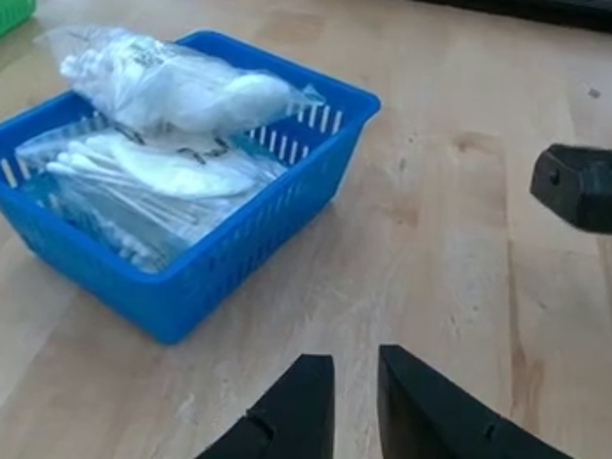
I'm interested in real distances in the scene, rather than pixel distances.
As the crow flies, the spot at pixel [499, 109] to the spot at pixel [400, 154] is 97 mm.
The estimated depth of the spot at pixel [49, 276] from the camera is 246 mm.
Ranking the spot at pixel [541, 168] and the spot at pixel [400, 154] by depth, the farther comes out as the spot at pixel [400, 154].
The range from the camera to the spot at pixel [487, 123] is 371 mm.
